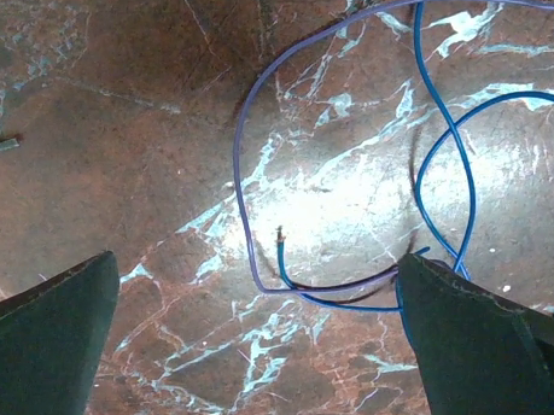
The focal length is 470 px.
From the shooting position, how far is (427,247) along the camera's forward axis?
19.6 cm

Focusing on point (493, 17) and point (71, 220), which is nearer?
point (493, 17)

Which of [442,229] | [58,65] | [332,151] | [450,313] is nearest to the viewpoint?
[450,313]

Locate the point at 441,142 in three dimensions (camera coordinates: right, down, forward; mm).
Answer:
(61, -24, 176)

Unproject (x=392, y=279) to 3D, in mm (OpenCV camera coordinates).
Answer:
(50, 31, 208)

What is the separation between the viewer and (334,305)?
211 millimetres

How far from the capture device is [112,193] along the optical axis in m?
0.173

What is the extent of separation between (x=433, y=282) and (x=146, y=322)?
13.1 centimetres

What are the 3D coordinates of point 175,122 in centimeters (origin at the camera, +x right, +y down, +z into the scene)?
(-3.5, -2.9, 16.2)

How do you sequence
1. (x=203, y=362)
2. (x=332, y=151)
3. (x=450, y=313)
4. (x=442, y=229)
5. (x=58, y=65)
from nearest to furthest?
(x=450, y=313) < (x=58, y=65) < (x=332, y=151) < (x=442, y=229) < (x=203, y=362)

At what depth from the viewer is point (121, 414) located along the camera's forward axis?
0.769 ft

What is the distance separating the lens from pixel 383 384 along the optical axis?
0.793 feet

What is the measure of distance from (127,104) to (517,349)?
0.433 ft

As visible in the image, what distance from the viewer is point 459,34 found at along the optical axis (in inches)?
6.19

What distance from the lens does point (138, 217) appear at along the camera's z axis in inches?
7.06

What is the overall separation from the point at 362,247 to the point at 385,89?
0.066 metres

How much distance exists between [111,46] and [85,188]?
53 mm

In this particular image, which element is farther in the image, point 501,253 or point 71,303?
point 501,253

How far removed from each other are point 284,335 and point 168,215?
8.1cm

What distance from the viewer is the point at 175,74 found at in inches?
6.06

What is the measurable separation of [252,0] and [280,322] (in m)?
0.135

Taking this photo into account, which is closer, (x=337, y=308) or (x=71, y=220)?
(x=71, y=220)

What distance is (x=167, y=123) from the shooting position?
0.162 meters
